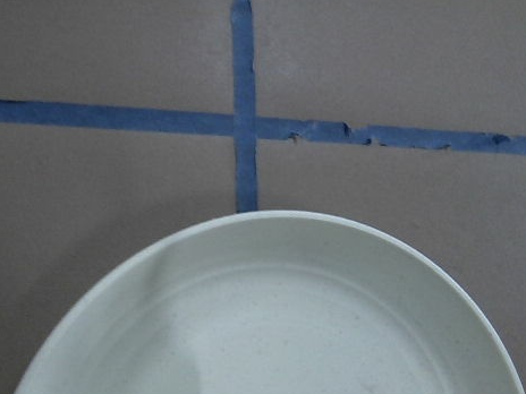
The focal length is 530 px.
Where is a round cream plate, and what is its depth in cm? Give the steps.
Location: (299, 326)
Opposite edges: (31, 365), (511, 365)
Size in the image = 511 - 31 = 480 px
Real size ~ 18.6 cm
Depth = focal length * real size / size in the image = 530 * 18.6 / 480 = 20.5 cm
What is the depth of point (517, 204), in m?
0.26
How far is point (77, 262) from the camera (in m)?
0.21
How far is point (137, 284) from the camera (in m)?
0.19
